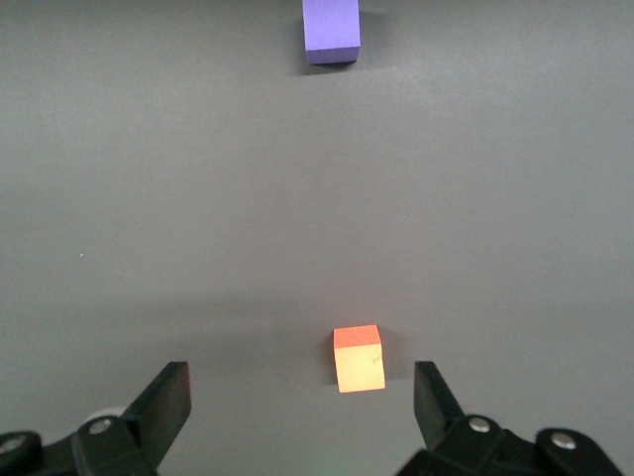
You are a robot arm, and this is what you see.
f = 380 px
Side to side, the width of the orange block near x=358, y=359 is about 6 centimetres.
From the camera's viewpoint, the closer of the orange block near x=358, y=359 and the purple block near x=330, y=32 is the purple block.
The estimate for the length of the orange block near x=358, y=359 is 9 centimetres.
